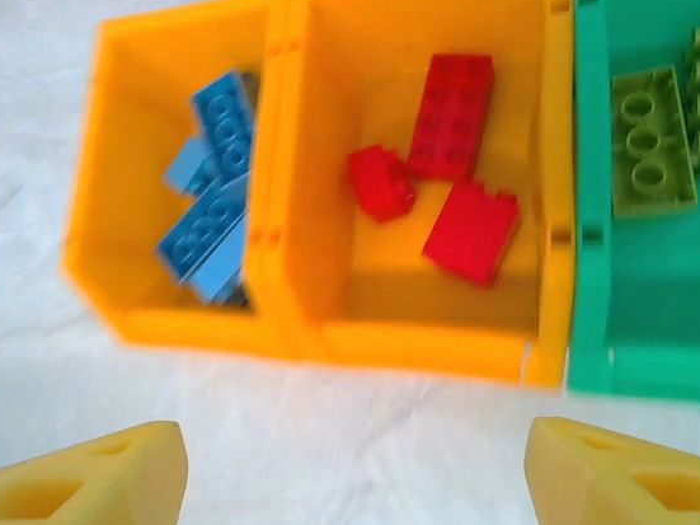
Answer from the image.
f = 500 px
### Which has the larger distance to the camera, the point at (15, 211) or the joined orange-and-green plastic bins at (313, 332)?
point at (15, 211)

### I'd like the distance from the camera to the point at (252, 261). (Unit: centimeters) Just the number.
21.5

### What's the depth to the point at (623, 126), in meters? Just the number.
0.222

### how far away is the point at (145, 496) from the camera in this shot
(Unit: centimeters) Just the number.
7.7

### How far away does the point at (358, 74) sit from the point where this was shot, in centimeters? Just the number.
27.7

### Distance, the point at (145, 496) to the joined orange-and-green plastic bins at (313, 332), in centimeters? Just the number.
15.7

